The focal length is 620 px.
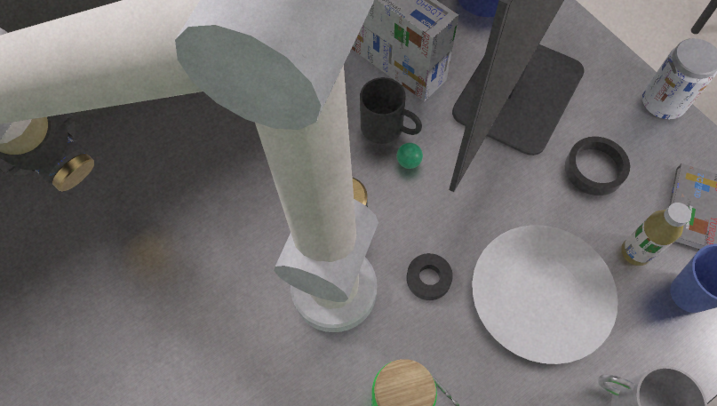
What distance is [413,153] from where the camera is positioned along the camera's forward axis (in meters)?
0.996

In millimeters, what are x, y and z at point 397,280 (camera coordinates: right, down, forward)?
(60, 119, 949)

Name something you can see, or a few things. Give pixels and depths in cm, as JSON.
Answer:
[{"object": "box", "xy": [409, 39], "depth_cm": 98.3}, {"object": "plate", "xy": [545, 294], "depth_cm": 93.2}, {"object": "mug", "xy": [385, 101], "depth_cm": 106.1}, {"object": "cup", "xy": [709, 275], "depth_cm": 92.0}]

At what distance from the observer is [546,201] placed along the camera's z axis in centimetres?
100.2

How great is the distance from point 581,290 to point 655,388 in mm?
164

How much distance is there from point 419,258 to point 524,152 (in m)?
0.265

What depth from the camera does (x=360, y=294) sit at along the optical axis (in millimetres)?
904

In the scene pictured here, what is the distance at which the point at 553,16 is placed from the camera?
0.959 metres

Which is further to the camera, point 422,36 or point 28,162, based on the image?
point 422,36

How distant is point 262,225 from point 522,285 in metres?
0.416

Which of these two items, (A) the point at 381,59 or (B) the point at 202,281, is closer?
(B) the point at 202,281

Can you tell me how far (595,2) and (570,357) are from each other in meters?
1.632

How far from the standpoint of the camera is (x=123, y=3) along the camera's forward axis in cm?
44.4

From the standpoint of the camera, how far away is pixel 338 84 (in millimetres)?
441

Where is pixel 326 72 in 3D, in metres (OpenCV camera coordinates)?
(-0.019, -0.079, 0.372)

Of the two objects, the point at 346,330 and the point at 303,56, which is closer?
the point at 303,56

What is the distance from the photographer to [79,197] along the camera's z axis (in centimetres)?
101.7

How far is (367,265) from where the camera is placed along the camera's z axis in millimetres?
923
